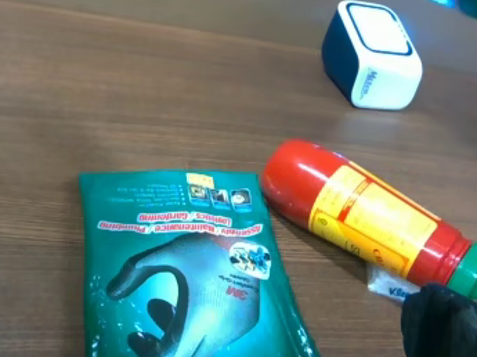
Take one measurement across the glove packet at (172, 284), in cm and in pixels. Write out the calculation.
Physical span ≈ 12.6 cm
Edges: (84, 287), (288, 281)
Apparent span = √((288 - 84)² + (287 - 281)²) = 204 px
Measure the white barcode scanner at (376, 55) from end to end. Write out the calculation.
Physical span ≈ 11.7 cm
Edges: (322, 50), (419, 60)
Apparent span = √((419 - 322)² + (60 - 50)²) = 98 px
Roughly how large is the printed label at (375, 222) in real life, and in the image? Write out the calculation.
Physical span ≈ 7.2 cm
Edges: (321, 191), (420, 249)
Apparent span = √((420 - 321)² + (249 - 191)²) = 115 px
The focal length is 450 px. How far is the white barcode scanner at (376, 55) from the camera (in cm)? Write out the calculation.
Distance from the camera = focal length · physical span / apparent span = 450 · 11.7 / 98 = 53.7 cm
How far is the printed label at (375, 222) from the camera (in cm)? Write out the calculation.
Distance from the camera = focal length · physical span / apparent span = 450 · 7.2 / 115 = 28.2 cm
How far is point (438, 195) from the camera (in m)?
0.43
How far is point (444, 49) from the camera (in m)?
0.67
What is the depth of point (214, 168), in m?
0.39
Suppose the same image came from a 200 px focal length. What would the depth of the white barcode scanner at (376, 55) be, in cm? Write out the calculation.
Distance from the camera = focal length · physical span / apparent span = 200 · 11.7 / 98 = 23.9 cm
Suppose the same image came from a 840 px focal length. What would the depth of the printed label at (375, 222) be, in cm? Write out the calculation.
Distance from the camera = focal length · physical span / apparent span = 840 · 7.2 / 115 = 52.6 cm
